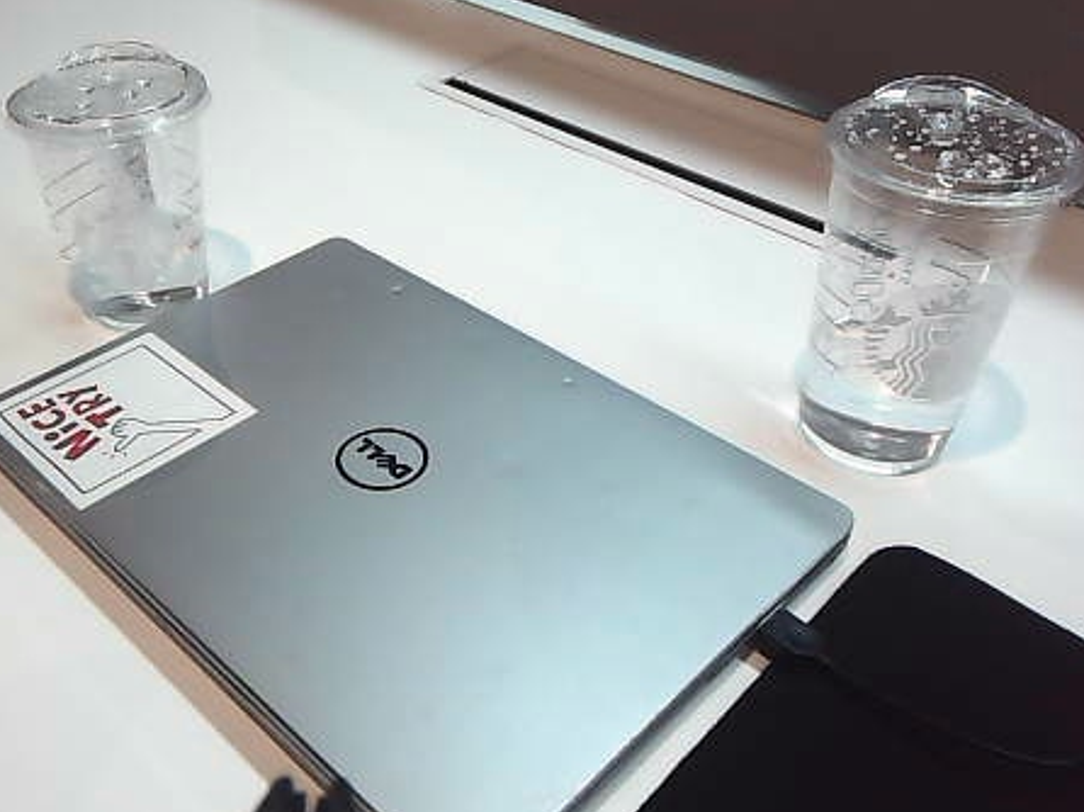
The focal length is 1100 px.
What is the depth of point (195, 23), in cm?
95.8
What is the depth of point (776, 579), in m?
0.42
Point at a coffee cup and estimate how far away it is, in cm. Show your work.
Location: (117, 185)
Endpoints: (86, 47), (181, 300)
Size in the image = sqrt((181 - 86)^2 + (300 - 47)^2) = 270 px
Real size ≈ 13.3 cm
Distance from the camera = focal length * real size / size in the image = 1100 * 13.3 / 270 = 54.2 cm
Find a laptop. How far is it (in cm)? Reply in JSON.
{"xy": [431, 545], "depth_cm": 43.5}
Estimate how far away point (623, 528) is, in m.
0.44
